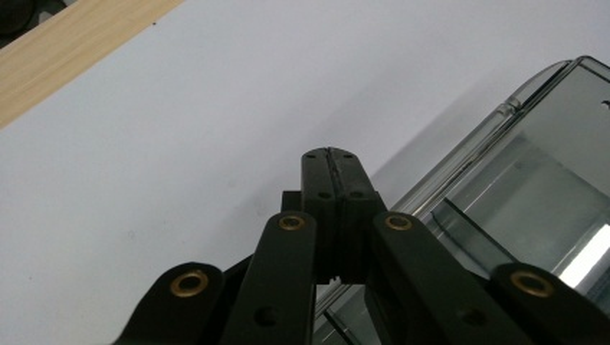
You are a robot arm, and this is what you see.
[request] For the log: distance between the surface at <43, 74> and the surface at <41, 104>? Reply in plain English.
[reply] I'd say 5.7 cm.
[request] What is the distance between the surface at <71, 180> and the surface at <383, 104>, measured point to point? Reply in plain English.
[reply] Roughly 16.8 cm.
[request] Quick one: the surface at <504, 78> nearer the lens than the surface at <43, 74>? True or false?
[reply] True
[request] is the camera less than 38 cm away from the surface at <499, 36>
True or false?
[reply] True
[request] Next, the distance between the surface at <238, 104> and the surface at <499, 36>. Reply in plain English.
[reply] I'd say 14.7 cm.
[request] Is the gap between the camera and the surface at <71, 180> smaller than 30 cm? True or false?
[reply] True
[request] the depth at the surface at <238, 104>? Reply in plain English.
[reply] I'd say 16.9 cm.
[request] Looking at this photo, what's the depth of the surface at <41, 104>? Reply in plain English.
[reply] Looks like 18.4 cm.
